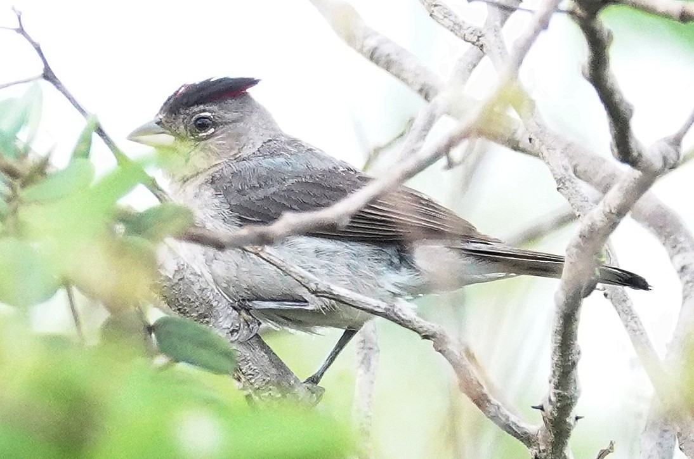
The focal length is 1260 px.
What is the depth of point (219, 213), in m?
0.325
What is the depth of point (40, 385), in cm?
12.2
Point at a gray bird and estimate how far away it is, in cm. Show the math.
Pixel: (307, 177)
Endpoints: (132, 140), (644, 286)
Size in pixels = sqrt((644 - 132)^2 + (286 - 140)^2) = 532 px
Physical size ≈ 13.3 cm
Depth = focal length * physical size / size in pixels = 1260 * 13.3 / 532 = 31.5 cm
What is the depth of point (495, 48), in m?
0.224
